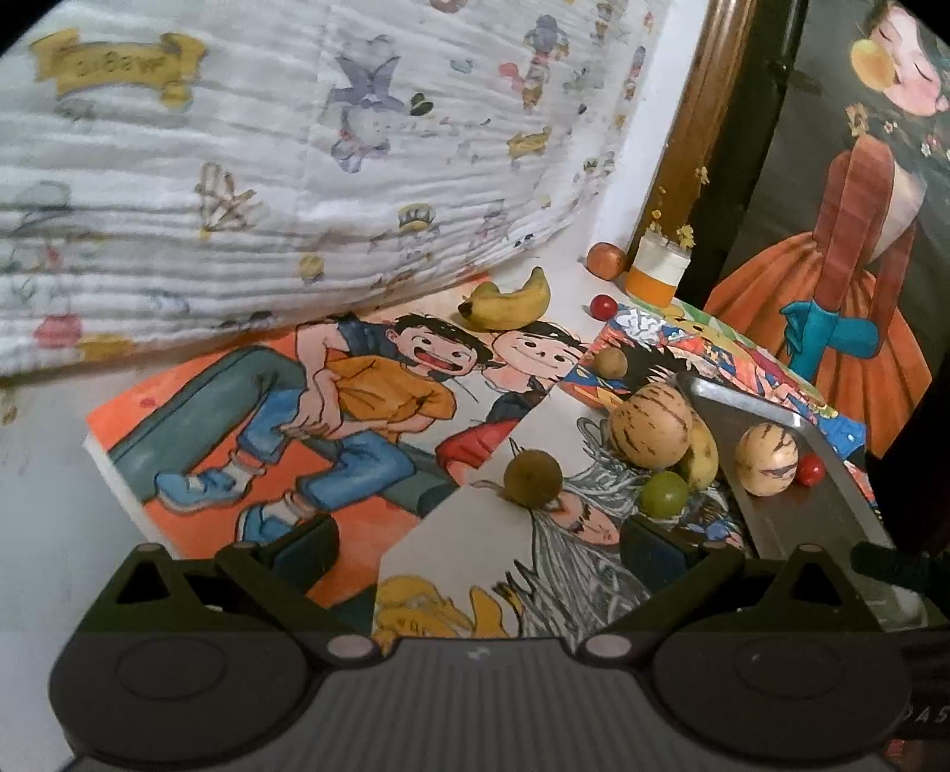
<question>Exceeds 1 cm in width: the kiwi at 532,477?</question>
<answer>Yep.</answer>
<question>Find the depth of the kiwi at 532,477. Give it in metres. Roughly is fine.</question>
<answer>Roughly 0.20 m.</answer>
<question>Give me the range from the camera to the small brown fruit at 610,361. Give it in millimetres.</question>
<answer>Around 347 mm.</answer>
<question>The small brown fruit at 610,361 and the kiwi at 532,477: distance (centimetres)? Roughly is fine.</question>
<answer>It's about 18 cm.</answer>
